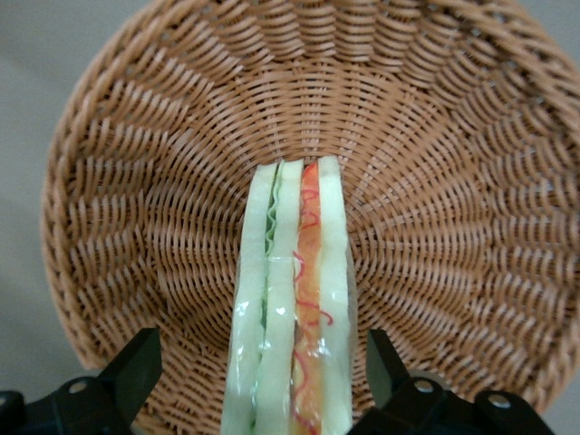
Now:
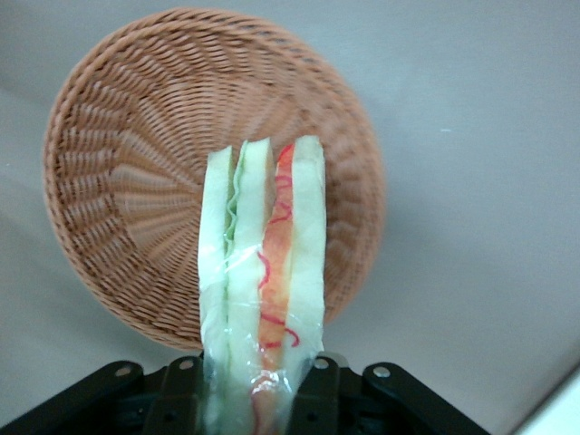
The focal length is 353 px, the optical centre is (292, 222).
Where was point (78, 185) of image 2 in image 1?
[97, 209]
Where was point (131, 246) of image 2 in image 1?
[161, 305]
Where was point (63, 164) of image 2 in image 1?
[81, 175]
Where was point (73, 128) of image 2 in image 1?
[107, 119]
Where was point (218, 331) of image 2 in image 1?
moved
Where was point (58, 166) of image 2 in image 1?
[72, 177]
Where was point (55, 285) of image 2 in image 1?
[29, 347]
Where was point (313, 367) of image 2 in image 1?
on the gripper
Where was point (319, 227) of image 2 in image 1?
moved
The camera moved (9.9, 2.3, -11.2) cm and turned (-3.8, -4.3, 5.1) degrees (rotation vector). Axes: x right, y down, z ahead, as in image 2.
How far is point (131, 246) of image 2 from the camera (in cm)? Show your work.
Match in image 1: (161, 305)
Lens distortion: small
Without the rotation = (161, 305) rotated by (3.8, 4.3, -5.1) degrees = (198, 289)
Shift in x = 198 - 131 = 67 px
Pixels from centre = 198 - 292 = -94 px
Depth = (focal length · move right - pixels from centre · move ahead) / shift = (353 · 9.9 - (-94) · (-11.2)) / 67 = (3494.7 - 1052.8) / 67 = 2441.9 / 67 = 36.4 cm
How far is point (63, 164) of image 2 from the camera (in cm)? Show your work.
Match in image 1: (81, 175)
Lens distortion: small
Without the rotation = (81, 175) rotated by (3.8, 4.3, -5.1) degrees = (110, 171)
Shift in x = 110 - 63 = 47 px
Pixels from centre = 110 - 292 = -182 px
Depth = (focal length · move right - pixels from centre · move ahead) / shift = (353 · 9.9 - (-182) · (-11.2)) / 47 = (3494.7 - 2038.4) / 47 = 1456.3 / 47 = 31.0 cm
